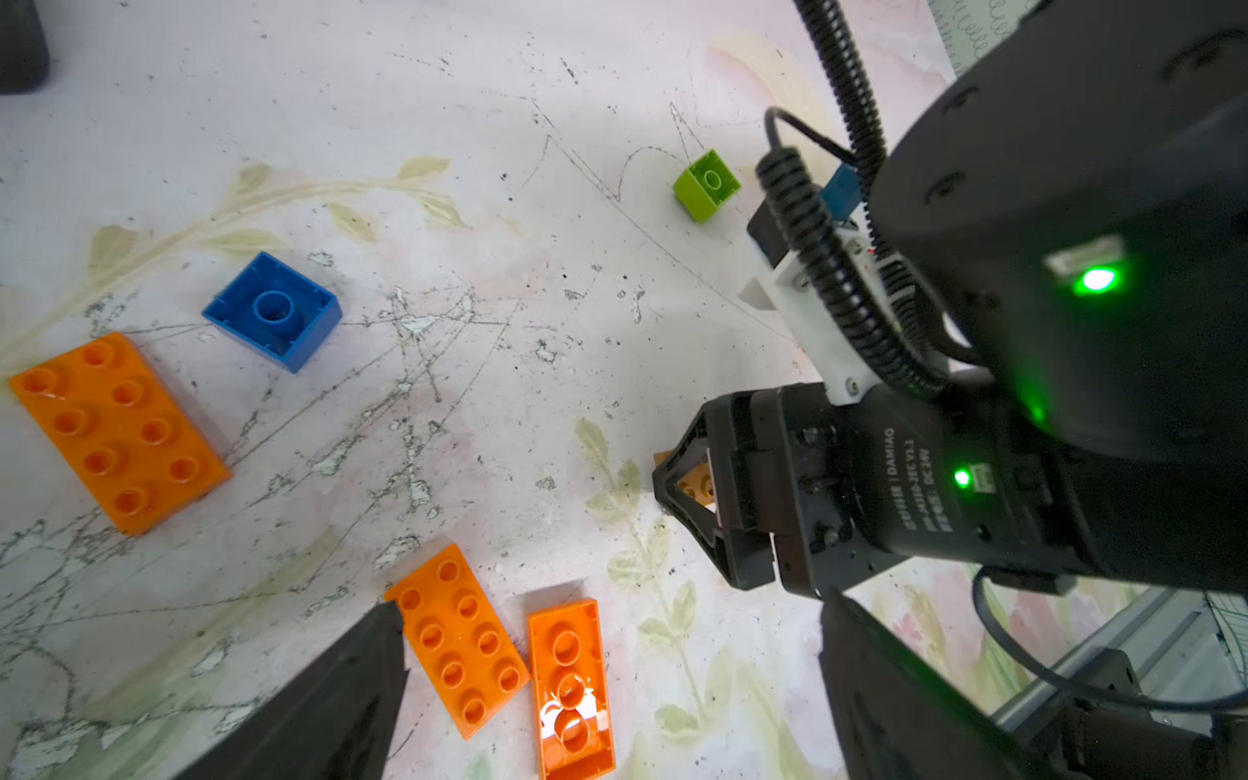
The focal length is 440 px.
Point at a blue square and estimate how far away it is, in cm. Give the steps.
Location: (275, 310)
Opposite edges: (251, 347), (297, 273)
Span in the image = √((297 - 251)² + (347 - 273)²) = 87 px
Real span ≈ 3.3 cm
Depth = focal length · real span / span in the image = 440 · 3.3 / 87 = 16.7 cm
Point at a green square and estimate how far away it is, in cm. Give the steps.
Location: (708, 182)
Opposite edges: (683, 205), (728, 169)
Span in the image = √((728 - 683)² + (205 - 169)²) = 58 px
Real span ≈ 4.1 cm
Depth = focal length · real span / span in the image = 440 · 4.1 / 58 = 31.1 cm
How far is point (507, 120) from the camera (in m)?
0.262
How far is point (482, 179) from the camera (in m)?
0.247
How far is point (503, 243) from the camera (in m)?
0.242
